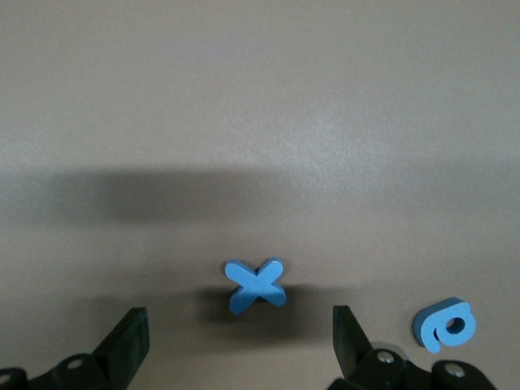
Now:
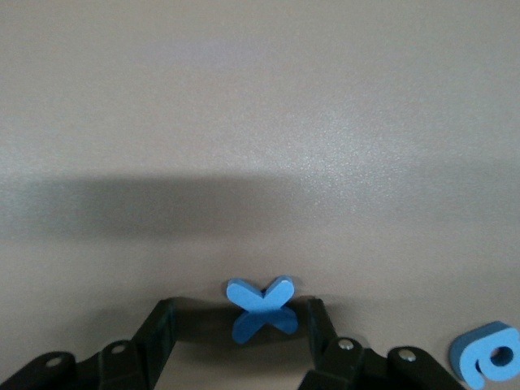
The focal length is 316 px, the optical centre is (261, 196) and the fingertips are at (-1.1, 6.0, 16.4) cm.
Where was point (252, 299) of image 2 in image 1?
[247, 276]
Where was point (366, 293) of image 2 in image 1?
[344, 273]
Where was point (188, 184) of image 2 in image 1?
[192, 178]
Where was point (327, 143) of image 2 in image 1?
[313, 144]
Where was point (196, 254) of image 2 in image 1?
[198, 238]
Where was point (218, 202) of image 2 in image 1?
[218, 194]
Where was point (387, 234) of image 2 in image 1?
[364, 223]
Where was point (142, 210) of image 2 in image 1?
[152, 199]
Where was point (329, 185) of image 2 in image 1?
[314, 180]
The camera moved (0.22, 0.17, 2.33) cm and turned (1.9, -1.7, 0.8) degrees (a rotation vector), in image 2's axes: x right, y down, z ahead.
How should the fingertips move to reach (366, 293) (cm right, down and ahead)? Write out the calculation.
In image 1: (344, 273)
Lens distortion: small
Without the rotation = (344, 273) rotated by (-1.9, 1.7, -0.8) degrees = (356, 284)
Parallax in x = 356 − 366 = -10 px
Pixels from centre = 356 − 261 = 95 px
Depth = (focal length × move right − pixels from centre × move ahead) ÷ parallax = (316 × 0.22 − 95 × 2.33) ÷ (-10) = (69.52 − 221.35) ÷ (-10) = -151.83 ÷ (-10) = 15.2 cm
Right of the camera = (x − centre x) × depth ÷ focal length = (366 − 261) × 15.2 ÷ 316 = 5.1 cm
Down from the camera = (y − centre y) × depth ÷ focal length = (293 − 196) × 15.2 ÷ 316 = 4.7 cm
Offset = (right, down, depth) − fingertips = (5.1, 4.7, 15.2) − (-1.1, 6.0, 16.4) = (6.2, -1.3, -1.2) cm
If I closed now, would that point be between the fingertips? no
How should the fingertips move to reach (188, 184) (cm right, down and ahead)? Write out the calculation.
In image 1: (192, 178)
Lens distortion: small
Without the rotation = (192, 178) rotated by (-1.9, 1.7, -0.8) degrees = (202, 189)
Parallax in x = 202 − 188 = 14 px
Pixels from centre = 202 − 261 = -59 px
Depth = (focal length × move right − pixels from centre × move ahead) ÷ parallax = (316 × 0.22 − (-59) × 2.33) ÷ 14 = (69.52 − (-137.47)) ÷ 14 = 206.99 ÷ 14 = 14.8 cm
Right of the camera = (x − centre x) × depth ÷ focal length = (188 − 261) × 14.8 ÷ 316 = -3.4 cm
Down from the camera = (y − centre y) × depth ÷ focal length = (184 − 196) × 14.8 ÷ 316 = -0.6 cm
Offset = (right, down, depth) − fingertips = (-3.4, -0.6, 14.8) − (-1.1, 6.0, 16.4) = (-2.3, -6.6, -1.6) cm
If I closed now, would that point be between the fingertips? no
